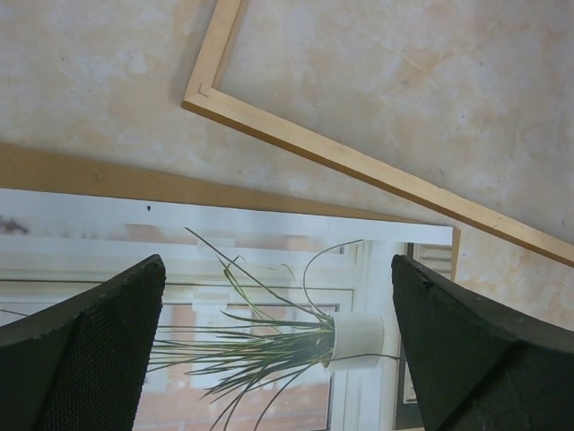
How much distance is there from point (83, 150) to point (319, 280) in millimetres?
191

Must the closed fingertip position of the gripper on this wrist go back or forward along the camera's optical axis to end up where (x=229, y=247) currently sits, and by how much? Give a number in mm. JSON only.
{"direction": "forward", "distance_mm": 129}

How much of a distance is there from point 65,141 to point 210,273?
129 mm

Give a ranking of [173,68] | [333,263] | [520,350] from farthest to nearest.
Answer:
[333,263], [173,68], [520,350]

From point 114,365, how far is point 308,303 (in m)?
0.211

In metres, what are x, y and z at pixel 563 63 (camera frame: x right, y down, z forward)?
(0.280, -0.154, 0.395)

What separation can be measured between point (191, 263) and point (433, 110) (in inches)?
9.54

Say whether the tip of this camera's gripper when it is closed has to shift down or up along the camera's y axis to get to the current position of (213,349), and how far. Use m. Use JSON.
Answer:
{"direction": "down", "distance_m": 0.077}

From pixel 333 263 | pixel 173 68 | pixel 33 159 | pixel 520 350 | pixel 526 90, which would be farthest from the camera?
pixel 526 90

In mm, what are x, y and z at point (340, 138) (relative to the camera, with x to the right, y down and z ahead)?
(42, -61, 311)

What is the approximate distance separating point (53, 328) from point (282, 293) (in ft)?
0.728

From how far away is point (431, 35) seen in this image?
1.117 ft

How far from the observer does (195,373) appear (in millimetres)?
271

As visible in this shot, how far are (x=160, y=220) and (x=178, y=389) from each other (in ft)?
0.388

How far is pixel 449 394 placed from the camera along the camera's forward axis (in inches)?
3.94

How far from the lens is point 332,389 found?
0.306 meters

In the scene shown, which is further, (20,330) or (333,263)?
(333,263)

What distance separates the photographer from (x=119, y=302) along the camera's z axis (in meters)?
0.103

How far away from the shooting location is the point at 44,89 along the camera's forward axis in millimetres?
241

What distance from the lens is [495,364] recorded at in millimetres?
80

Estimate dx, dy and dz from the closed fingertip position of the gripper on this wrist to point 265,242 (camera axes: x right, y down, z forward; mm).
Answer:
(-13, 1, 138)

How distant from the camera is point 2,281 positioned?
0.761 ft

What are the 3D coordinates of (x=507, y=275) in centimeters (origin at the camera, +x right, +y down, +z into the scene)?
(20.9, 5.7, 37.0)

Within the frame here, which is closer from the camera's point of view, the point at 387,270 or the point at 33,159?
the point at 33,159

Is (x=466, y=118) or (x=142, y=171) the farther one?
(x=466, y=118)

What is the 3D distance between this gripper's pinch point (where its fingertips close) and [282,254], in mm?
143

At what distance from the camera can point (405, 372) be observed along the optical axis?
0.329 meters
